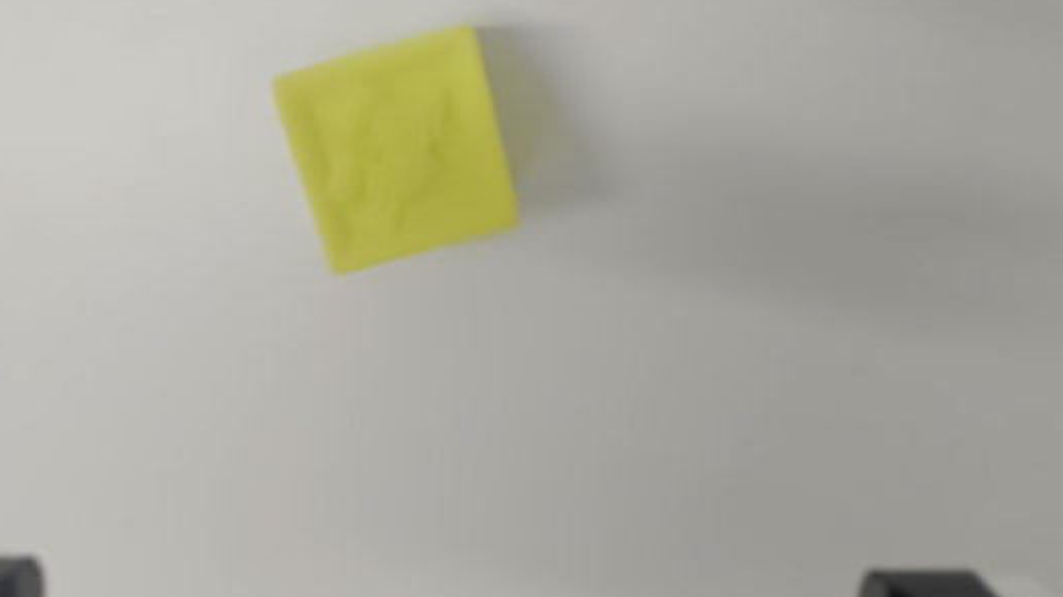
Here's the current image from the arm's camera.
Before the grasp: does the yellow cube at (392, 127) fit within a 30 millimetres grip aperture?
no
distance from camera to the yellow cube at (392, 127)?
approx. 10.7 inches
